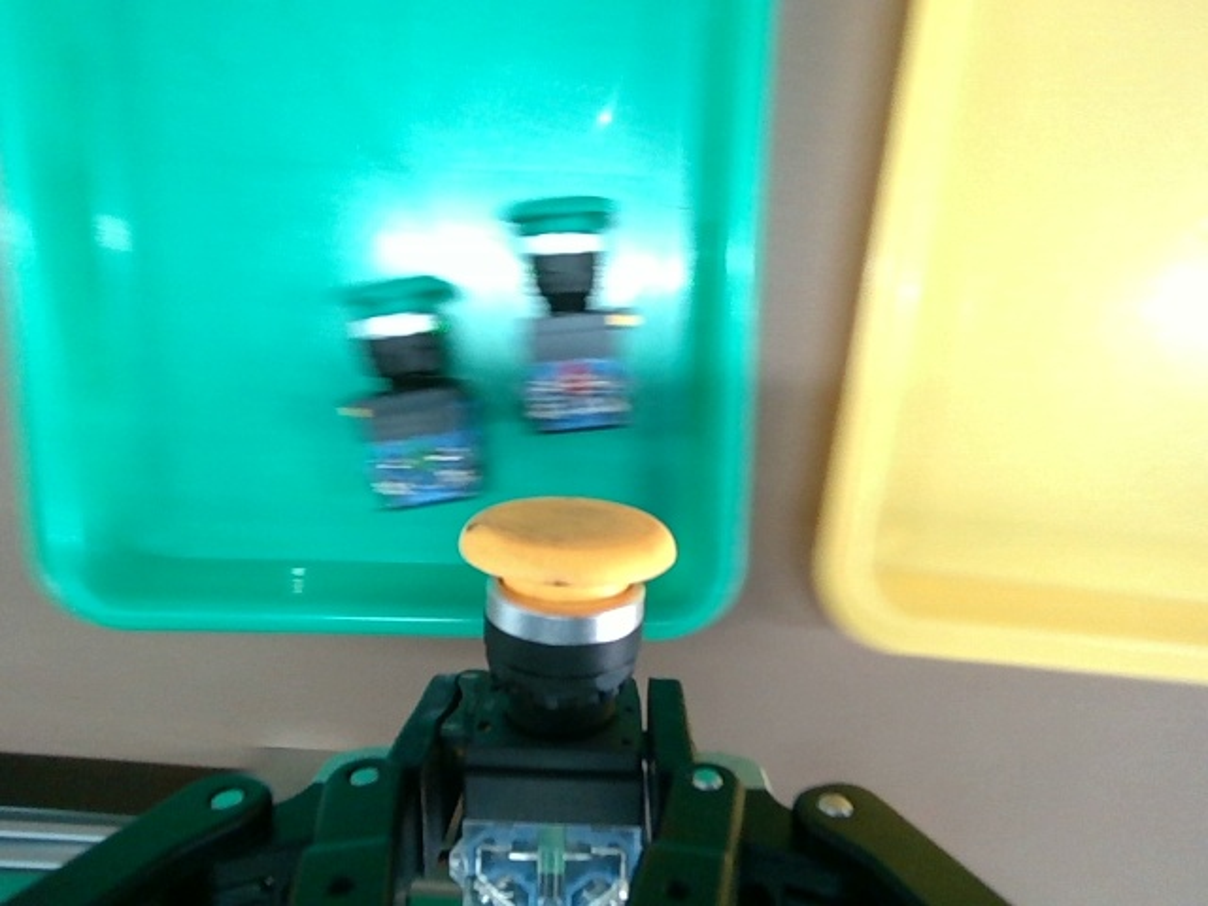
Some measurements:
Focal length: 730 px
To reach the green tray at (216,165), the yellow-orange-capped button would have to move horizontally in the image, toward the left.
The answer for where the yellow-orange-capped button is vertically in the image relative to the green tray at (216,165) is down.
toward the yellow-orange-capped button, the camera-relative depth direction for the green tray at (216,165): closer
